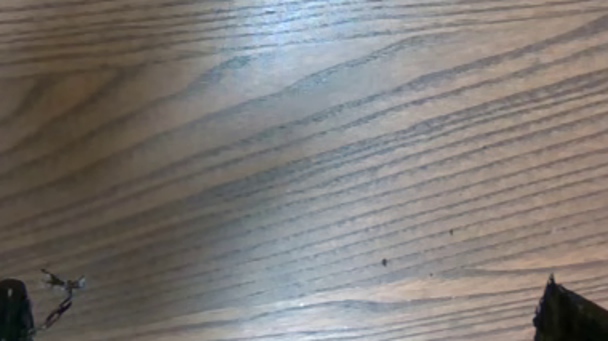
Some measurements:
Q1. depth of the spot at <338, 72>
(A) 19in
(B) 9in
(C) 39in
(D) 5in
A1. B

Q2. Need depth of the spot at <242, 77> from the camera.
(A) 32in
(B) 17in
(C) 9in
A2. C

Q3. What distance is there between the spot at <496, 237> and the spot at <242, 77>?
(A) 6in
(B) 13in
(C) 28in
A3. A

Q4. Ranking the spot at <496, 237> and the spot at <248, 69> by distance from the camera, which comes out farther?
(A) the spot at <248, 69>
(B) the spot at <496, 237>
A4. B

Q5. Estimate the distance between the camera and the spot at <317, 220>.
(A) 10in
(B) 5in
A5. A

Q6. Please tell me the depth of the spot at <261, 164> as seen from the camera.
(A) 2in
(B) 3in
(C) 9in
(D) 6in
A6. C

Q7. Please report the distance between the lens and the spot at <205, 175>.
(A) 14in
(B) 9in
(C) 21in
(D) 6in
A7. B

